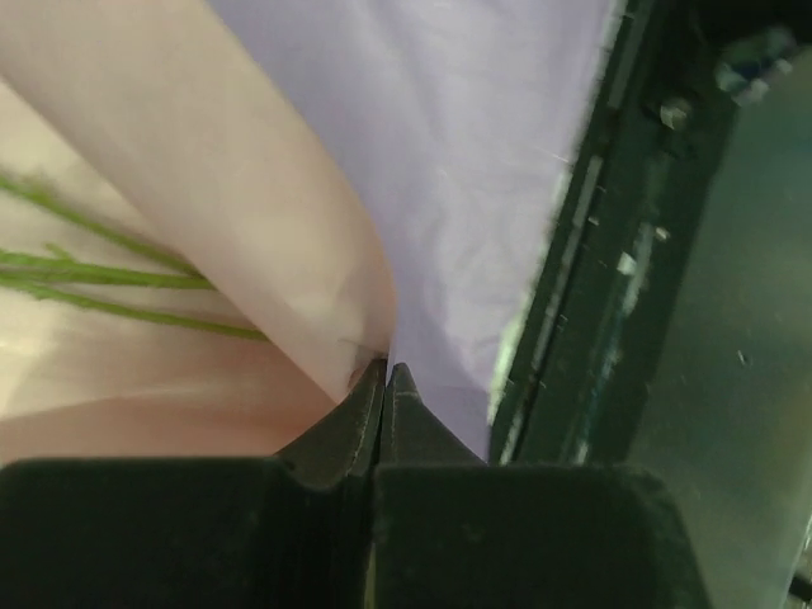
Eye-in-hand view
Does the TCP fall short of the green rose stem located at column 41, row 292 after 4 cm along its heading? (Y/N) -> Y
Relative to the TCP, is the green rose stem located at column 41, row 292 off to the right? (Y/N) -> N
